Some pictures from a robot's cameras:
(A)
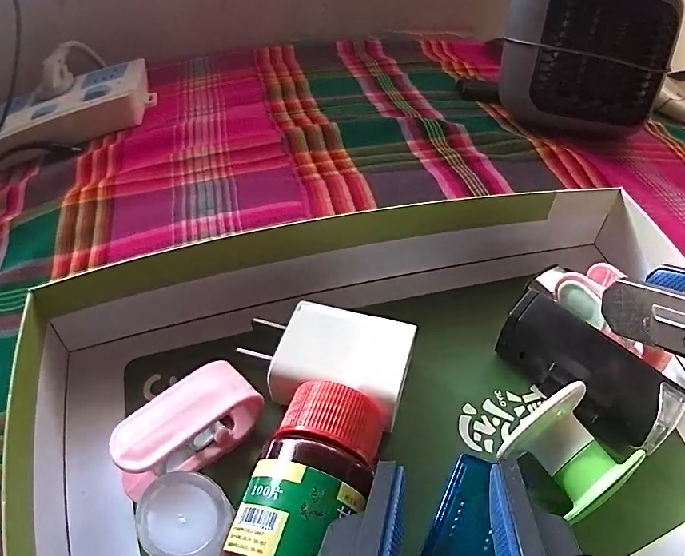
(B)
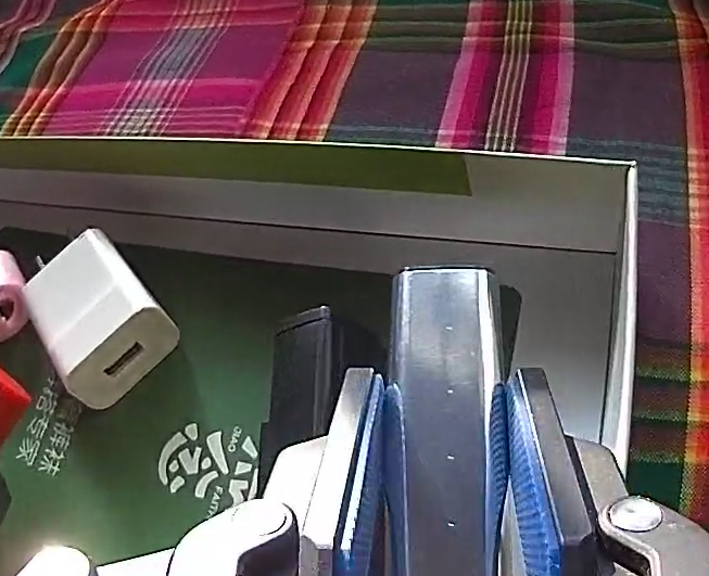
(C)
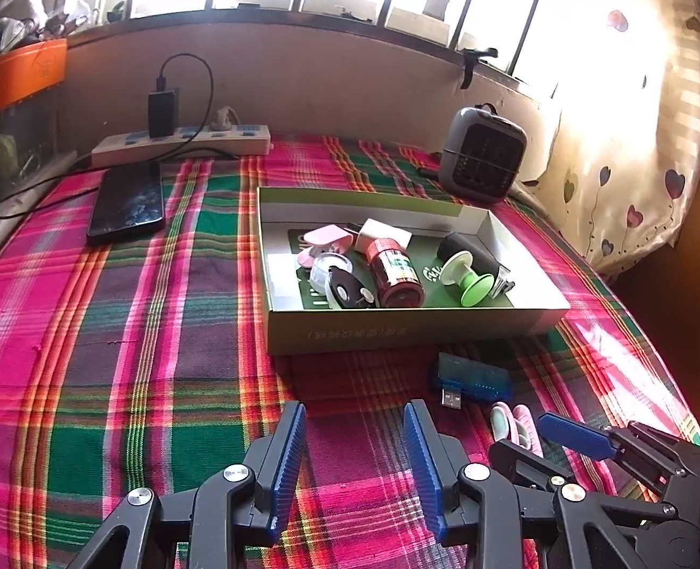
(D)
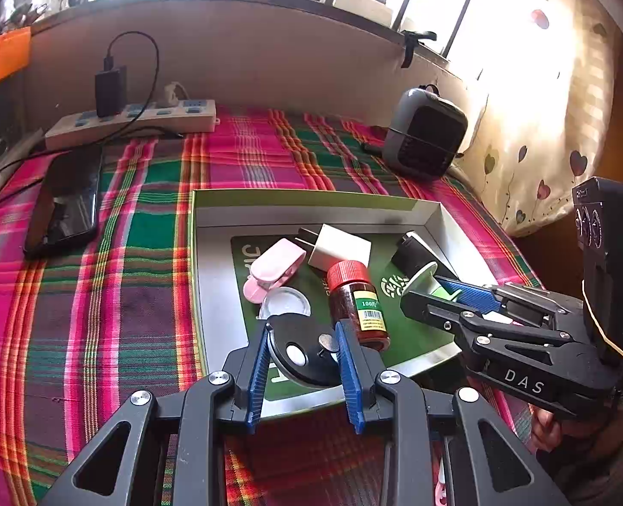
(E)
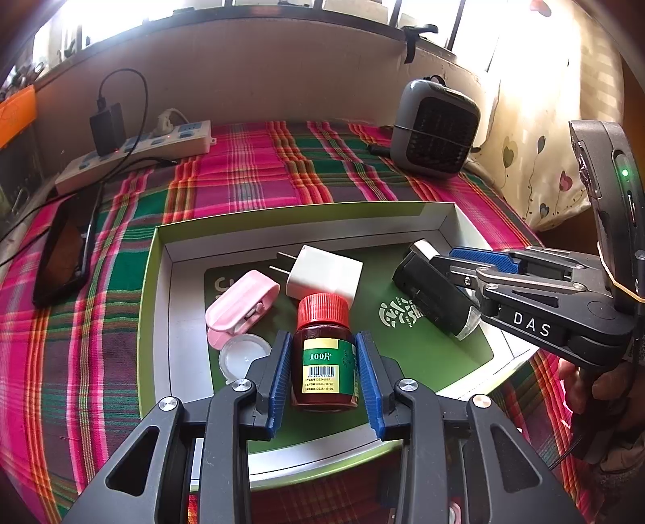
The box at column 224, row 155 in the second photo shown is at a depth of 16.7cm.
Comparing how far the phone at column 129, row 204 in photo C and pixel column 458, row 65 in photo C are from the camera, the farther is pixel column 458, row 65 in photo C.
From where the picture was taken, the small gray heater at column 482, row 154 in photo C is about 40.7cm away.
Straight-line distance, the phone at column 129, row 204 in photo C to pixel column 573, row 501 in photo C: 35.2cm.
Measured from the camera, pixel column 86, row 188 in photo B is 20.1cm away.
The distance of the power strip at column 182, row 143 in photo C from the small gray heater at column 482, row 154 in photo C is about 39.7cm.
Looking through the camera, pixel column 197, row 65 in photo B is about 24.5cm away.
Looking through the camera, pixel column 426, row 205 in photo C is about 30.9cm away.
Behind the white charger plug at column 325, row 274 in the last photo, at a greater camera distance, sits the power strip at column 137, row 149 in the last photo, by 7.8cm.
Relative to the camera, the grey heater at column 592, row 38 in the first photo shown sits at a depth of 25.2cm.
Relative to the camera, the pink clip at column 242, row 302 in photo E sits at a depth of 12.0cm.
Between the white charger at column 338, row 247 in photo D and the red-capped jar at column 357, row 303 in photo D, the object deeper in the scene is the white charger.
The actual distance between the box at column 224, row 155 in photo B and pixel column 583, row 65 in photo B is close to 11.7cm.
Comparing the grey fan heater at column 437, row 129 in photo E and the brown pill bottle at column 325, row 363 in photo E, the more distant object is the grey fan heater.
